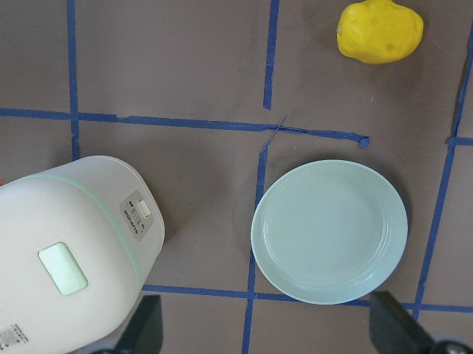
Q: Along the approach vector, what's the offset from the TCP to the green button @ (56, 257)? Answer in cm. Roughly is fine. Just the number.
A: 12
Q: How far left or right of the fingertips is the green button @ (56, 257)? Answer in cm. Roughly is fine. Just the number. Positive means right.
A: -16
